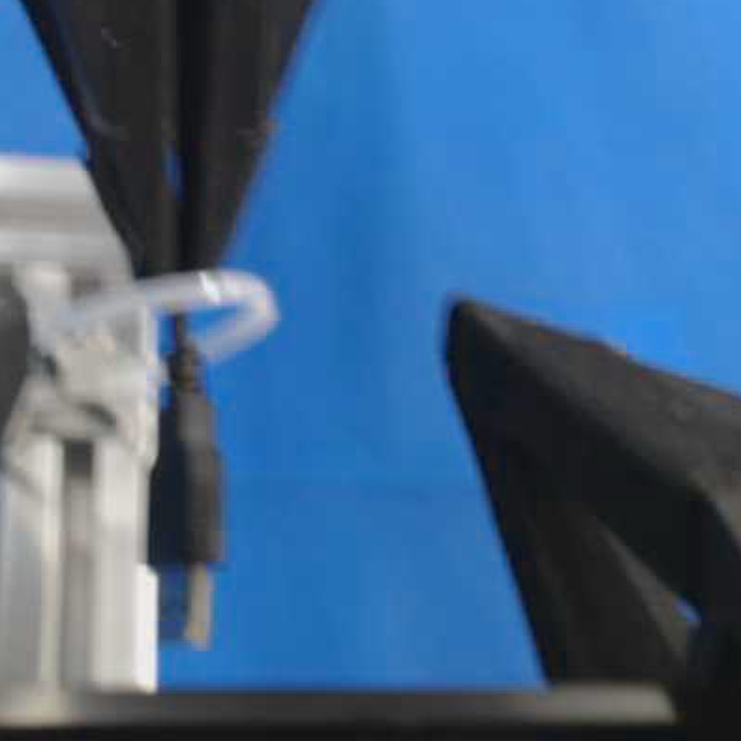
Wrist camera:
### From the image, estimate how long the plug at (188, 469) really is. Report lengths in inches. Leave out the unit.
2

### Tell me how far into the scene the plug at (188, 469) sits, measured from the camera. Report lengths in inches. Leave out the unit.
7

